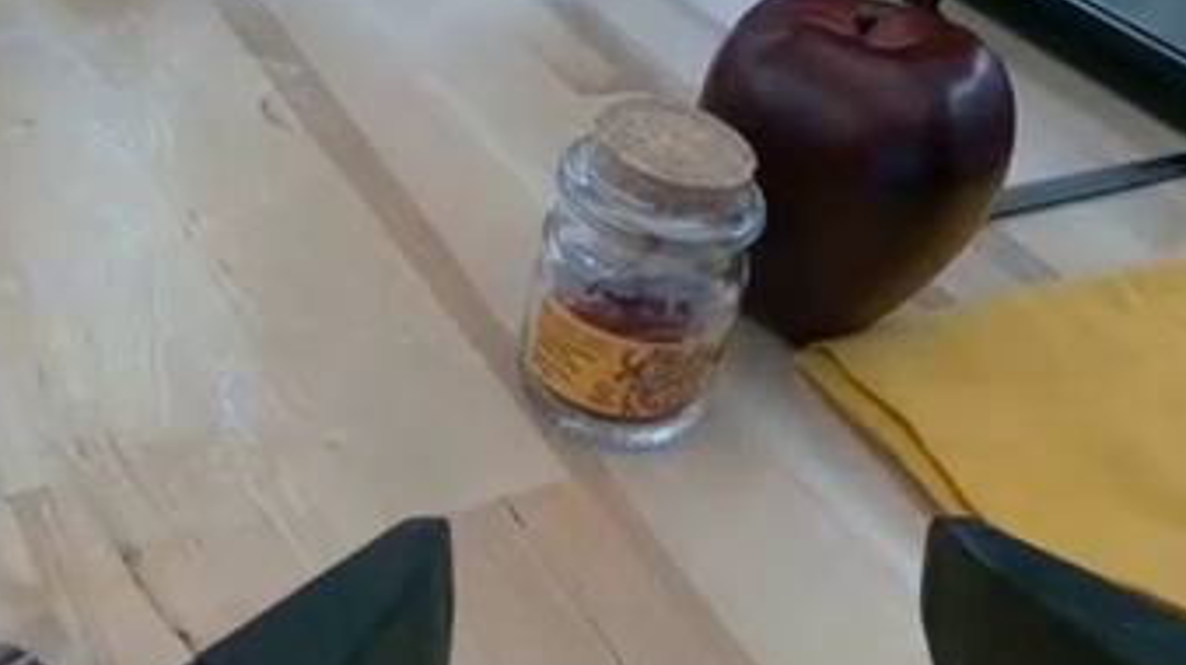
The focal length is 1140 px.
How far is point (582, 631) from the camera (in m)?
0.191
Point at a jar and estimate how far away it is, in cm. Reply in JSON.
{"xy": [641, 281], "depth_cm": 20.5}
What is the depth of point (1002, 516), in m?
0.227
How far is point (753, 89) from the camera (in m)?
0.232
